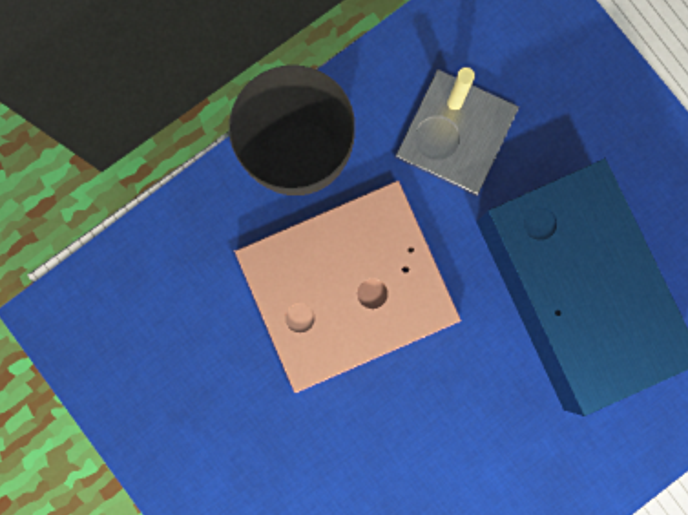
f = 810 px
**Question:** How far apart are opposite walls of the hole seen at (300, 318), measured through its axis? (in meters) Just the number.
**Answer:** 0.024

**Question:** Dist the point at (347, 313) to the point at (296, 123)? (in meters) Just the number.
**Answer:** 0.165

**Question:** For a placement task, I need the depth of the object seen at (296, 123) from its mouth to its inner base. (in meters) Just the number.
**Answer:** 0.085

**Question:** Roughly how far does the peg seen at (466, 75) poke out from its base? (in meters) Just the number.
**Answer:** 0.066

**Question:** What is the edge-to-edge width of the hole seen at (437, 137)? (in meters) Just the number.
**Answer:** 0.037

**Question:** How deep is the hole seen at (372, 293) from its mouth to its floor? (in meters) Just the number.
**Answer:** 0.010

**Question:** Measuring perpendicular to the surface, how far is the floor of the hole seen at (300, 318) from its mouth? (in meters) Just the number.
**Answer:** 0.004

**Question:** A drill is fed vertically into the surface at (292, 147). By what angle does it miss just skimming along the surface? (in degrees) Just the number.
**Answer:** 90

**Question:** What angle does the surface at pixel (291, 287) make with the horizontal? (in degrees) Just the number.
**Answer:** 0

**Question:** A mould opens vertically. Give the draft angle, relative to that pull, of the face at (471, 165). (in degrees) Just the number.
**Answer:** 90

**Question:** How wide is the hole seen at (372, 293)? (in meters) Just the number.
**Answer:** 0.025

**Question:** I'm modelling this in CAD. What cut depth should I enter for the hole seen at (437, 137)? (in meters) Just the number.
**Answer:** 0.006

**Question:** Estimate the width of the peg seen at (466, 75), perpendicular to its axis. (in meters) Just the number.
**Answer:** 0.012

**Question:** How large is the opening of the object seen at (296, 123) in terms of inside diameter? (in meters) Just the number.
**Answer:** 0.090

